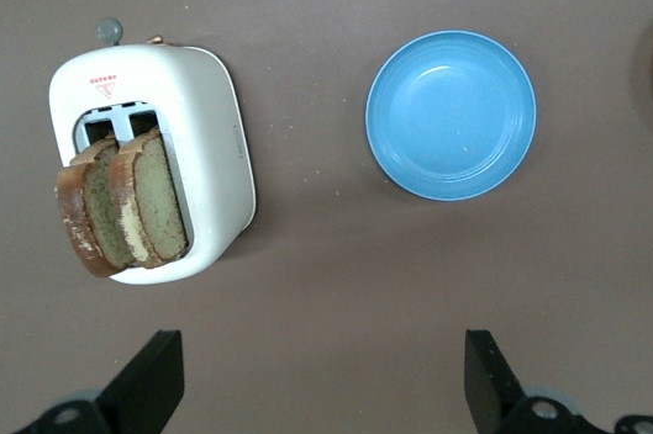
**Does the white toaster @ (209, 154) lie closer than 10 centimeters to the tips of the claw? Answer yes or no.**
No.

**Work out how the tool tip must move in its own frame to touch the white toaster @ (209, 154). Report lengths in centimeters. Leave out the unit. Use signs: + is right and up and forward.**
-12.7, 4.1, 28.7

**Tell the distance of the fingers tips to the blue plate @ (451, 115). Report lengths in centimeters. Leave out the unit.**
44.3

